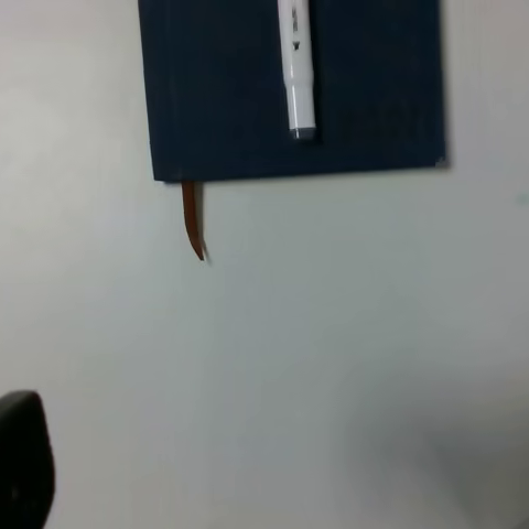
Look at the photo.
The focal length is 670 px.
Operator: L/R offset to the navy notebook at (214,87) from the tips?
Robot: Left by 4.7 cm.
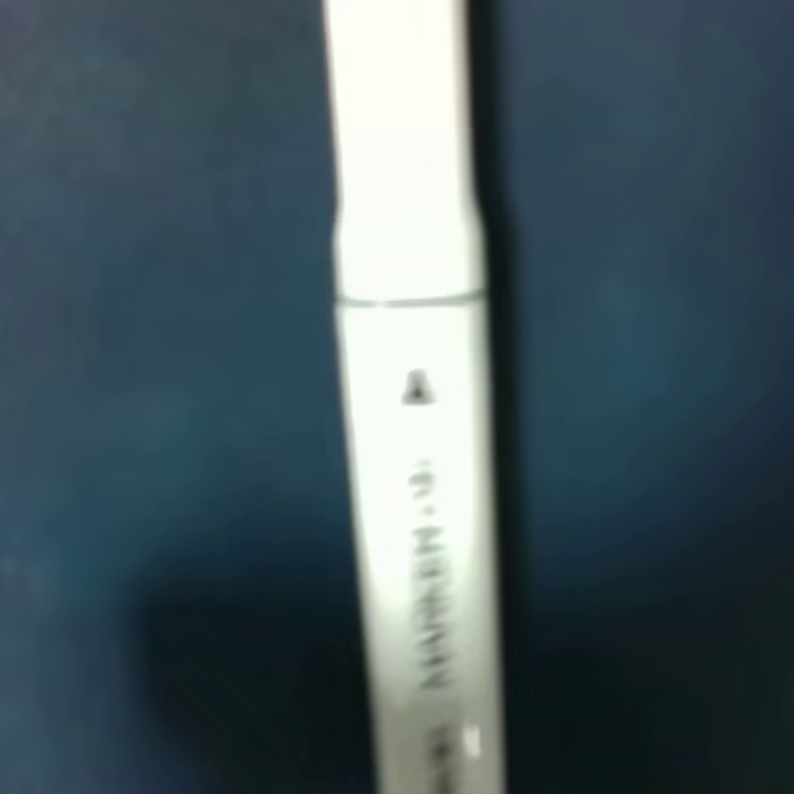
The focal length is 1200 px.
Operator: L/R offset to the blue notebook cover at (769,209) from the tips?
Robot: Right by 3.6 cm.
